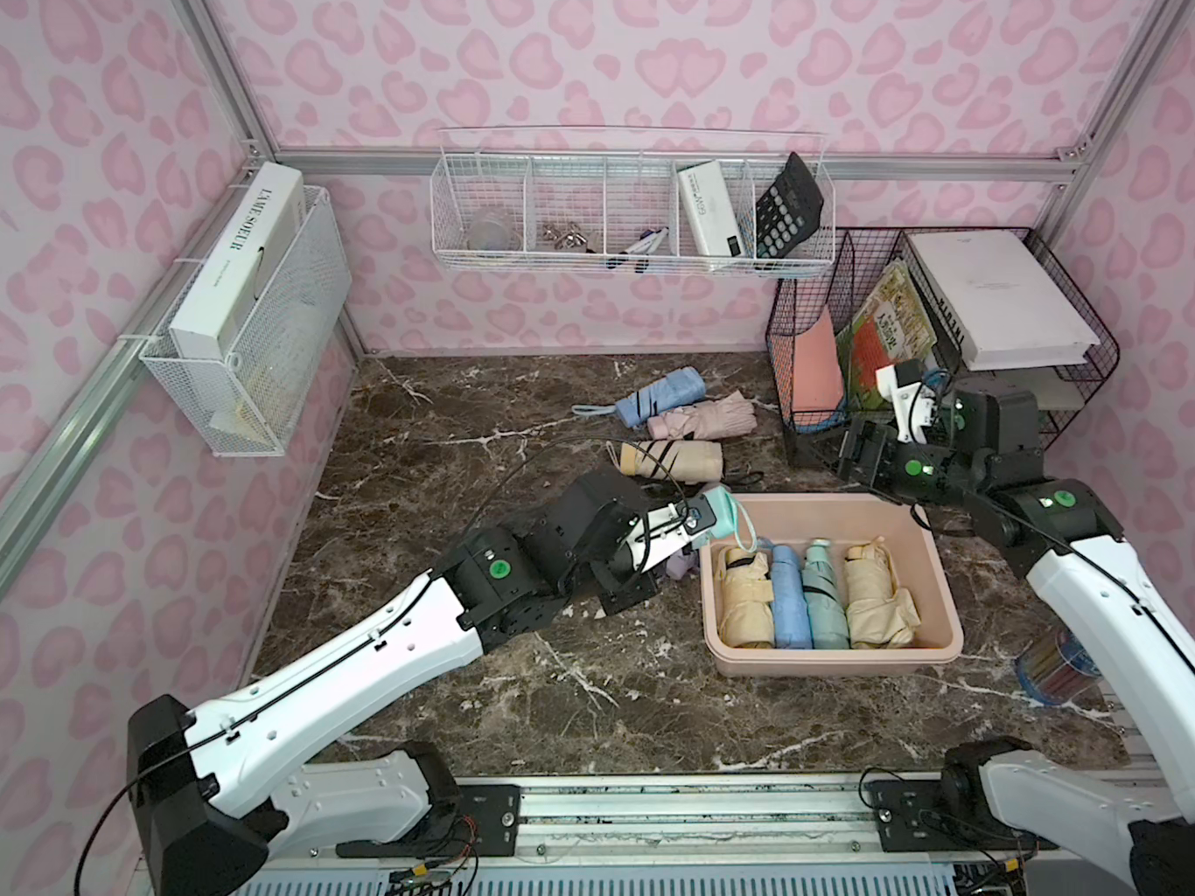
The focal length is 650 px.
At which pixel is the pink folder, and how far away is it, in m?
(821, 376), 1.143 m
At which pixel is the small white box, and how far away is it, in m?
(709, 197), 0.929 m
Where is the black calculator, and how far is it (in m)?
(786, 212), 0.934 m
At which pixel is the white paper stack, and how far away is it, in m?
(1003, 308), 0.952 m
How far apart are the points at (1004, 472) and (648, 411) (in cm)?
62.4
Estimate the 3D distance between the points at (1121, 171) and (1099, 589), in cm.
73.7
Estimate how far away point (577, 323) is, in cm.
123.2
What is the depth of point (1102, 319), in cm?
93.3
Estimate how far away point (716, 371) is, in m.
1.205
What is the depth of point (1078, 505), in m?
0.521
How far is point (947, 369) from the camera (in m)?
0.922
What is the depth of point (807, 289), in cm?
116.8
